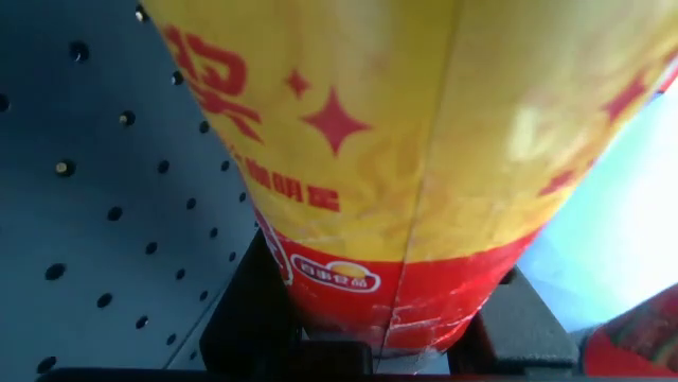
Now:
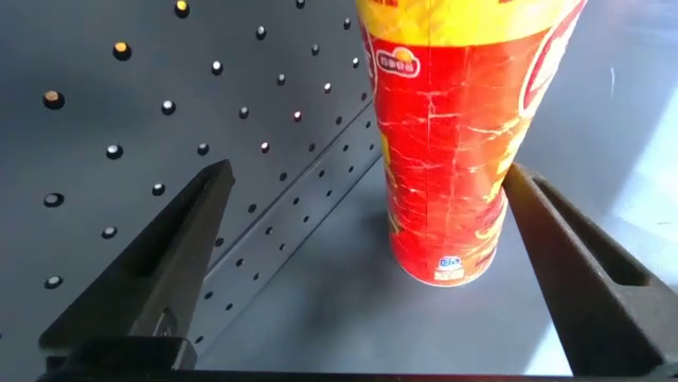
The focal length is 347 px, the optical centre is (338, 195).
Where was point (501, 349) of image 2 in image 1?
out of view
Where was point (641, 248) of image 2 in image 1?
[548, 299]
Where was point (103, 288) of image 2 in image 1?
on the gripper
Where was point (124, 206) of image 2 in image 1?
out of view
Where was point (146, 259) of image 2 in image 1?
on the gripper
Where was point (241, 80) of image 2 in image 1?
[144, 217]
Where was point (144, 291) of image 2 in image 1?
on the gripper
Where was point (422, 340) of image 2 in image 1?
out of view
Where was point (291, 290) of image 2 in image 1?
out of view
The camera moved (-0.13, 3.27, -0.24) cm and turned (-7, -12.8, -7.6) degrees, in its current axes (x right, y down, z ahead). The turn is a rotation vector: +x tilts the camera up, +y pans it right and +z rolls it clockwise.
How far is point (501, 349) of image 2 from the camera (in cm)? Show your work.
Match in image 1: out of view, so can't triangulate
Depth ~ 18.5 cm
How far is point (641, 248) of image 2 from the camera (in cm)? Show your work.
Match in image 1: (548, 299)
Lens distortion: small
Without the rotation = (548, 299) rotated by (7, 12.8, 7.6) degrees = (645, 304)
Disparity in y = 304 - 248 = 56 px
Pixels from centre = 304 - 195 = 109 px
Depth = (focal length * move down - pixels from centre * move ahead) / disparity = (347 * 3.27 - 109 * (-0.24)) / 56 = (1134.69 - (-26.16)) / 56 = 1160.85 / 56 = 20.7 cm
